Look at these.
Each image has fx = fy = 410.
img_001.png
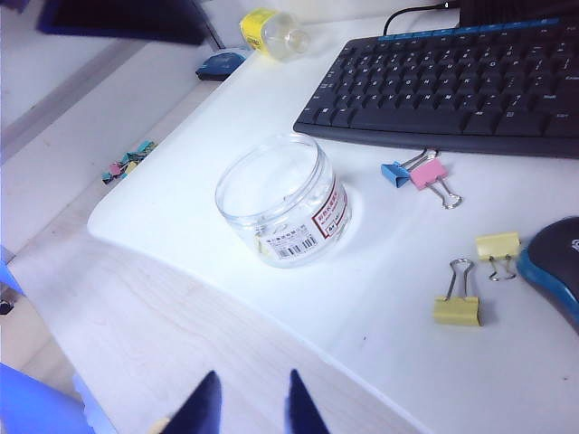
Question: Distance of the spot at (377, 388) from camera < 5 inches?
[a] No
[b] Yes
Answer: a

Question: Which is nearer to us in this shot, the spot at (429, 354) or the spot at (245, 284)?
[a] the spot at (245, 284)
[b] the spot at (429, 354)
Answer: b

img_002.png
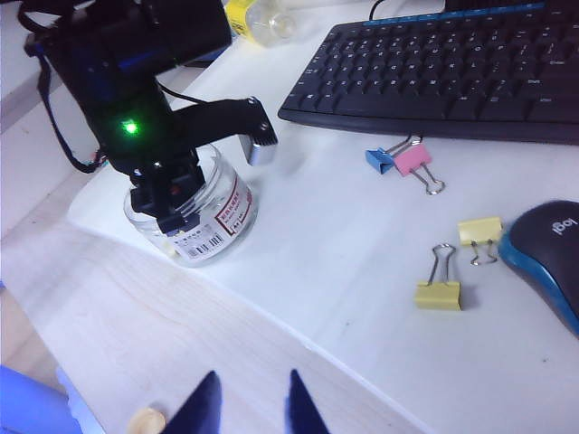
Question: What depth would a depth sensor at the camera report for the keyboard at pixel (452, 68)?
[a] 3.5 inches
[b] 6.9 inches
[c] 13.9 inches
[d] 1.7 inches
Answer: c

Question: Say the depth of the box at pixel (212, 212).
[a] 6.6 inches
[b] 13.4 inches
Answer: b

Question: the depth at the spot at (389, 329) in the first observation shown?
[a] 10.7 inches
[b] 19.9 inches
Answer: a

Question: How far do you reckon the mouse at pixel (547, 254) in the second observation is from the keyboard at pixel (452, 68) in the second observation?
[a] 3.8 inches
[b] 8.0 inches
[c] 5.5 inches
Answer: b

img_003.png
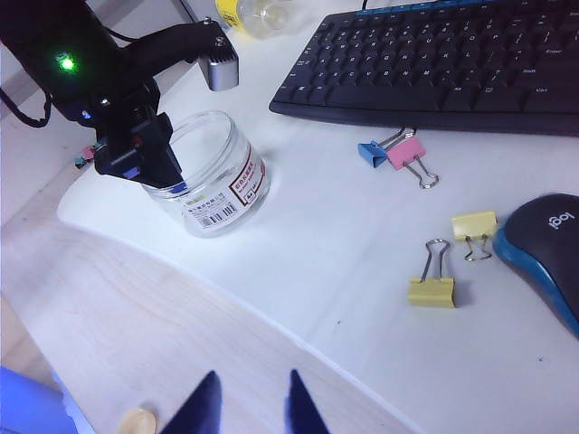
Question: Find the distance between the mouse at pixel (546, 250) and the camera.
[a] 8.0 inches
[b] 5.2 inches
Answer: a

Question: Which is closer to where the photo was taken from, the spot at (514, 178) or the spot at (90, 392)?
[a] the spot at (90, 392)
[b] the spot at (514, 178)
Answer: b

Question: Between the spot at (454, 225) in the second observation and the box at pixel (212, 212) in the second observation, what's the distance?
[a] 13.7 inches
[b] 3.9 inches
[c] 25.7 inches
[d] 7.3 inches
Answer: d

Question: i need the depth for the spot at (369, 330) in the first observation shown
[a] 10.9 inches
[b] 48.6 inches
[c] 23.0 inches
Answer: a

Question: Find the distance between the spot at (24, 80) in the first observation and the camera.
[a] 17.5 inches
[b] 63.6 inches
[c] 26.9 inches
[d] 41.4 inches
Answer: c

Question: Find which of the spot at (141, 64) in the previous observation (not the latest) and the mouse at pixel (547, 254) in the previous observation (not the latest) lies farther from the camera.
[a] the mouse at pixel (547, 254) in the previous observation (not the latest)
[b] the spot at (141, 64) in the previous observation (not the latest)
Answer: b

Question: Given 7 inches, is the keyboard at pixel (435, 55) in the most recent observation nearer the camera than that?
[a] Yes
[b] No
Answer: b

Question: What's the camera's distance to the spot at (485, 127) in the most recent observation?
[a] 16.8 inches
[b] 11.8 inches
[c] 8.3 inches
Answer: b

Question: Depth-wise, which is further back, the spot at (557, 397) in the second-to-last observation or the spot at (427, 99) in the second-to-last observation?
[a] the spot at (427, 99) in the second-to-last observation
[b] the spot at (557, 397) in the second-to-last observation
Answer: a

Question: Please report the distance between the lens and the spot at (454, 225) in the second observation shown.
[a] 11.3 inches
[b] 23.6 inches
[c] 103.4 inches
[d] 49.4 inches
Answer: a

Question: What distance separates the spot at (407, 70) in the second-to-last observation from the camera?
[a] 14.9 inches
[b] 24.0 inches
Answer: a

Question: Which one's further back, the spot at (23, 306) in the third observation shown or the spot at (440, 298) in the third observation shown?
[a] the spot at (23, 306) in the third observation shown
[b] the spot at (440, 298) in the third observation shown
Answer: a

